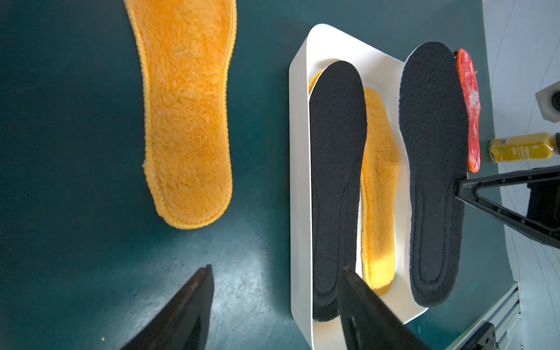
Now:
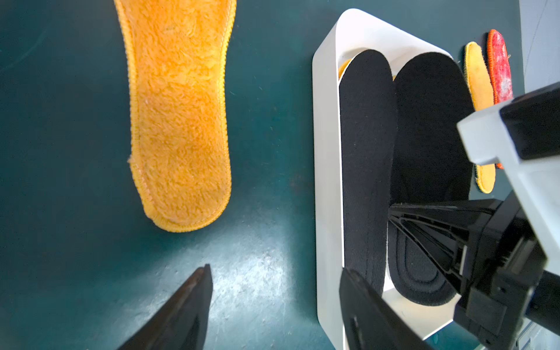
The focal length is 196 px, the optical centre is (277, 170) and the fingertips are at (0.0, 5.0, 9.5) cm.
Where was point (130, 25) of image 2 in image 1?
[146, 48]
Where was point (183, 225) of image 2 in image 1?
[190, 223]
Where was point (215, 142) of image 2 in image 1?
[218, 149]
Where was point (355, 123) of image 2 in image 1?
[327, 126]
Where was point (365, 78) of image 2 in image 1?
[337, 86]
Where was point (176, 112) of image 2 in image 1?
[185, 123]
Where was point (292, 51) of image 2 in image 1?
[271, 62]
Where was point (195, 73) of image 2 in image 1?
[201, 89]
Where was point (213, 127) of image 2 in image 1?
[216, 136]
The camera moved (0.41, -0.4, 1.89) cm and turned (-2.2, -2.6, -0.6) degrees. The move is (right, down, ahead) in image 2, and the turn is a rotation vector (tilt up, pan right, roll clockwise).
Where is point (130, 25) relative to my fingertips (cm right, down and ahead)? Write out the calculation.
In image 1: (146, 48)
Lens distortion: small
Without the rotation = (146, 48) rotated by (2.2, 2.6, 0.6) degrees = (157, 40)
Parallax in x = 157 − 130 = 27 px
Pixels from centre = 157 − 277 = -120 px
Depth = (focal length × move right − pixels from centre × move ahead) / parallax = (196 × 0.41 − (-120) × 1.89) / 27 = (80.36 − (-226.8)) / 27 = 307.16 / 27 = 11.4 cm
Right of the camera ≈ -8.6 cm
Down from the camera ≈ -7.9 cm
From the fingertips = (right, down, depth) − fingertips = (-8.6, -7.9, 11.4) − (0.0, 5.0, 9.5) = (-8.6, -12.9, 1.9) cm
Between the fingers? no
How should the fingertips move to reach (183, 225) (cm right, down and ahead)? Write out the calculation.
In image 1: (190, 223)
Lens distortion: small
Without the rotation = (190, 223) rotated by (2.2, 2.6, 0.6) degrees = (201, 213)
Parallax in x = 201 − 183 = 18 px
Pixels from centre = 201 − 277 = -76 px
Depth = (focal length × move right − pixels from centre × move ahead) / parallax = (196 × 0.41 − (-76) × 1.89) / 18 = (80.36 − (-143.64)) / 18 = 224 / 18 = 12.4 cm
Right of the camera ≈ -6.0 cm
Down from the camera ≈ 3.3 cm
From the fingertips = (right, down, depth) − fingertips = (-6.0, 3.3, 12.4) − (0.0, 5.0, 9.5) = (-6.0, -1.7, 2.9) cm
Between the fingers? no
